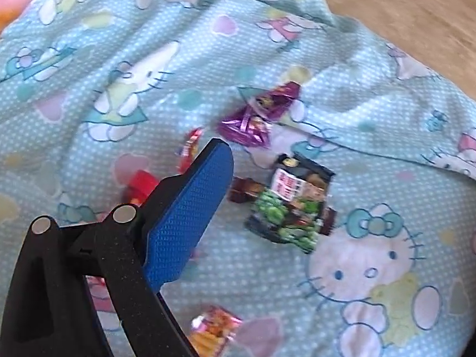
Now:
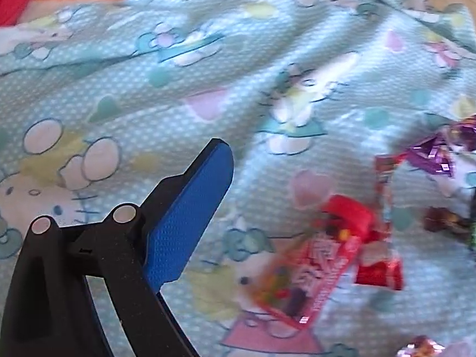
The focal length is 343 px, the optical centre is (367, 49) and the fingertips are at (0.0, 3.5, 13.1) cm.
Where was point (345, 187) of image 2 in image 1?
[159, 165]
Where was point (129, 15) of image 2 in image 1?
[1, 46]
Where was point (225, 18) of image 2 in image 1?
[69, 32]
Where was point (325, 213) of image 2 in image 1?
[130, 188]
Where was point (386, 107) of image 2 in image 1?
[201, 87]
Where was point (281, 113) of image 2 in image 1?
[102, 105]
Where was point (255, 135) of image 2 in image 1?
[80, 126]
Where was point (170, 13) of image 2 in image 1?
[32, 38]
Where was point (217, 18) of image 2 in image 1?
[64, 34]
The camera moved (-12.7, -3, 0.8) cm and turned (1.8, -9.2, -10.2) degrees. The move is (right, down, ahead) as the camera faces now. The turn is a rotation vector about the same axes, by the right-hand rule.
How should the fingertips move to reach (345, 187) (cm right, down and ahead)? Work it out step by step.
In image 1: (159, 165)
Lens distortion: too large to triangulate
Depth by eye ≈ 24.2 cm
Right of the camera ≈ -1.6 cm
Down from the camera ≈ 10.3 cm
From the fingertips = (right, down, depth) - fingertips = (-1.6, 10.3, 24.2) - (0.0, 3.5, 13.1) = (-1.6, 6.8, 11.1) cm
Between the fingers? no
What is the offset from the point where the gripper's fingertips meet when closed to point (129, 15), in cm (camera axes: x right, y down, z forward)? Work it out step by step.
In image 1: (1, 46)
Lens distortion: too large to triangulate
Depth by eye ≈ 25.0 cm
Right of the camera ≈ -21.2 cm
Down from the camera ≈ -3.1 cm
From the fingertips = (right, down, depth) - fingertips = (-21.2, -3.1, 25.0) - (0.0, 3.5, 13.1) = (-21.2, -6.6, 11.9) cm
Between the fingers? no
